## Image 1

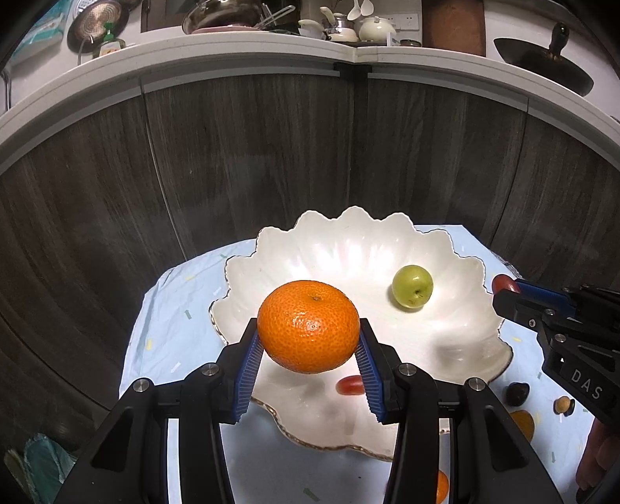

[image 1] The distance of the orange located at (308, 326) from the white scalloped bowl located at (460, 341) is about 20.6 centimetres.
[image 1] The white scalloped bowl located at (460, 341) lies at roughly 20.4 centimetres from the camera.
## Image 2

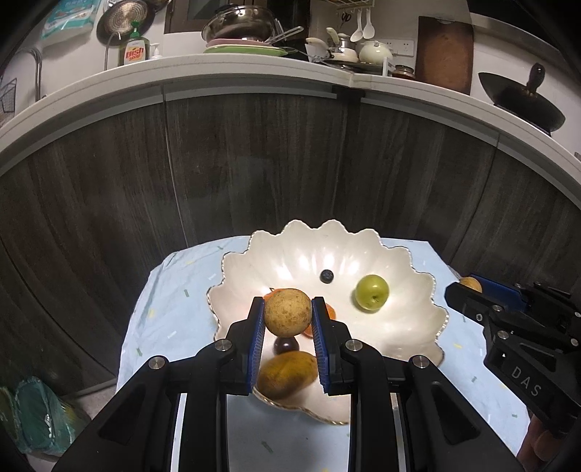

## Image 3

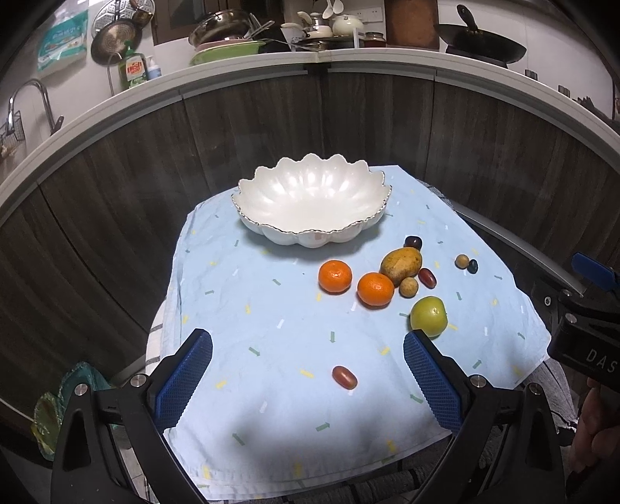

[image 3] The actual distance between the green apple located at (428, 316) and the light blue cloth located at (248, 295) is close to 23.8 centimetres.
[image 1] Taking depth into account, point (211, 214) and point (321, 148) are 27.8 centimetres apart.
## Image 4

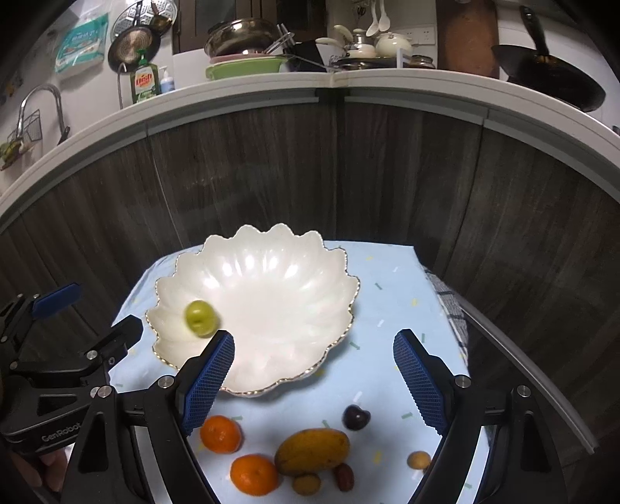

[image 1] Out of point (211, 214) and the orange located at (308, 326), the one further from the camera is point (211, 214).
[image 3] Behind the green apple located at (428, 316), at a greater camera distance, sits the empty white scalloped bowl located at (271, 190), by 25.2 centimetres.
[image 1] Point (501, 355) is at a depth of 14.4 centimetres.
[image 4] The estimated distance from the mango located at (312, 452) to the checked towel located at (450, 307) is 28.8 centimetres.
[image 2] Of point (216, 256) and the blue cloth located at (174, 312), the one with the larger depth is point (216, 256).
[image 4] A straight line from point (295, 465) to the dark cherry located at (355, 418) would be 7.9 centimetres long.
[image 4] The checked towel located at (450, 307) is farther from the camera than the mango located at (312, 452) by 15.8 centimetres.
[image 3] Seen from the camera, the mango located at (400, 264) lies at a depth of 30.5 centimetres.
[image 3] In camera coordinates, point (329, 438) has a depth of 18.8 centimetres.
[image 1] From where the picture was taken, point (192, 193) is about 34.7 centimetres away.
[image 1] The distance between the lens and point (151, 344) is 21.6 centimetres.
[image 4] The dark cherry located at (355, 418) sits 20.5 centimetres from the camera.
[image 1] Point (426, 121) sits 38.9 centimetres from the camera.
